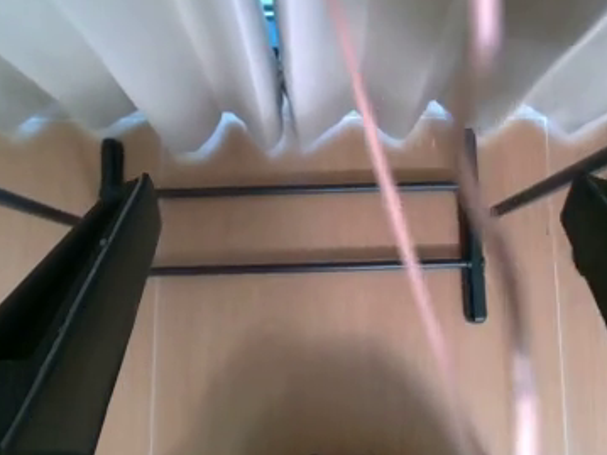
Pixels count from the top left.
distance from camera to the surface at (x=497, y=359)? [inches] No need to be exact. ~45 in
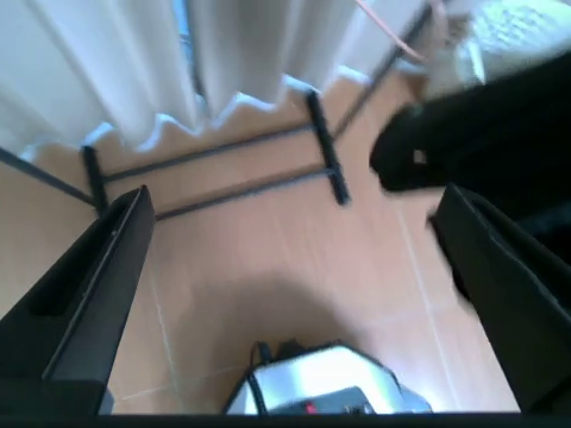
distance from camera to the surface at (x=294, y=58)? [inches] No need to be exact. ~47 in
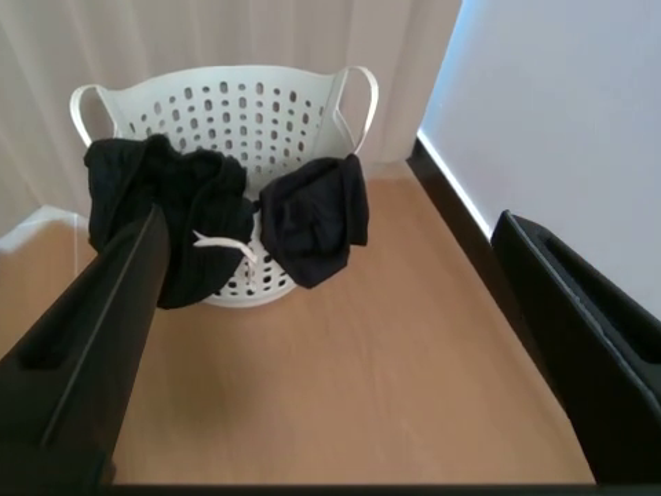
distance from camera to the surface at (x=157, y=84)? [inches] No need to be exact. ~31 in
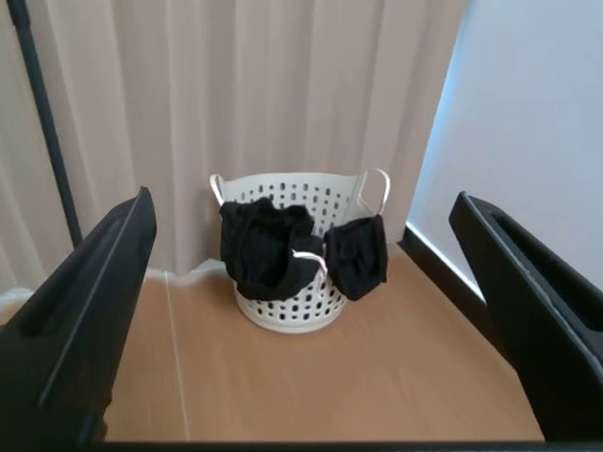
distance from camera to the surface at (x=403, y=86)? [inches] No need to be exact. ~47 in
